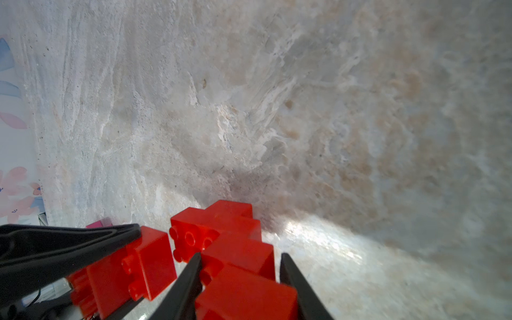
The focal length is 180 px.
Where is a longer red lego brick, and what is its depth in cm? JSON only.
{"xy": [240, 295], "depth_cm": 6.8}
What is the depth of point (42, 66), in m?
0.300
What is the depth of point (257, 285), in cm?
7.1
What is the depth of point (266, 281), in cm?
7.2
